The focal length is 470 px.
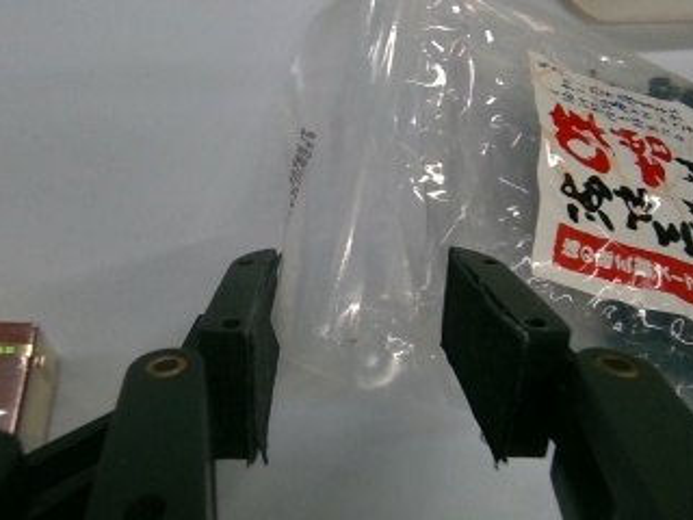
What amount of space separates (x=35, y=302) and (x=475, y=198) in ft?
0.41

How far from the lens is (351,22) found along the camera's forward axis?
0.585 feet

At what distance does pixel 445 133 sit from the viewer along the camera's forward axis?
0.17m

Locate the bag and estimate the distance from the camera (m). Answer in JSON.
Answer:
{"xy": [375, 215], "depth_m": 0.132}

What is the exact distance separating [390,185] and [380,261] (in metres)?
0.03

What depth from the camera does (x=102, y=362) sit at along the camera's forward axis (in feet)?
0.33

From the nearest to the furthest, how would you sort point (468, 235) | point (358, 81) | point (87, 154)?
point (87, 154) → point (468, 235) → point (358, 81)

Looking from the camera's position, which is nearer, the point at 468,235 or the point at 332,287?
the point at 332,287

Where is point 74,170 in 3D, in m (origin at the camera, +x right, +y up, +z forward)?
(-0.071, 0.023, 0.117)

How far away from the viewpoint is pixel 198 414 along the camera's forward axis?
55 mm

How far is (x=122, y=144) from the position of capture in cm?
12.5

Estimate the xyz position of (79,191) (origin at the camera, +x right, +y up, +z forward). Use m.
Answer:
(-0.068, 0.017, 0.115)

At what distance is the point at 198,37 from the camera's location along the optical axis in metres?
0.15

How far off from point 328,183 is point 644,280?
94mm

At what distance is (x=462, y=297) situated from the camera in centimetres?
9.0

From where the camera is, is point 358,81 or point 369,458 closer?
point 369,458

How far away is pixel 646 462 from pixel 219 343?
0.05 meters

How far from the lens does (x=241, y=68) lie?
15.4cm
